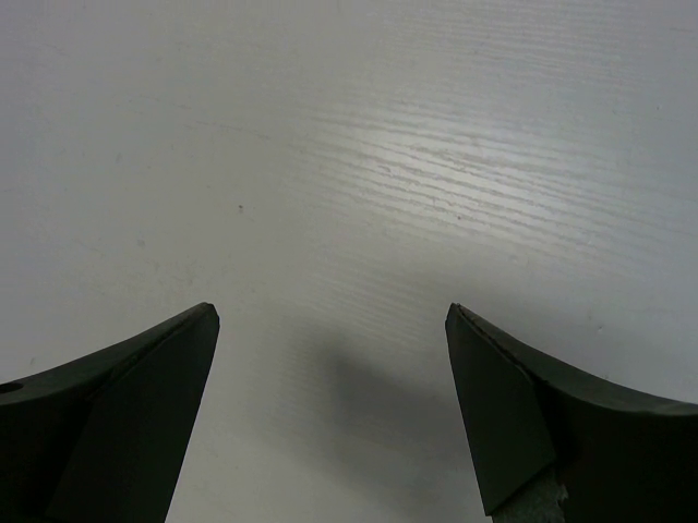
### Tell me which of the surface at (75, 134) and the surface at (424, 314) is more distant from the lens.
surface at (75, 134)

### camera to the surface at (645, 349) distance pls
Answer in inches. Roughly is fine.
7

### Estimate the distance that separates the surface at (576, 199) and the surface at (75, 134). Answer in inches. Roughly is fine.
11

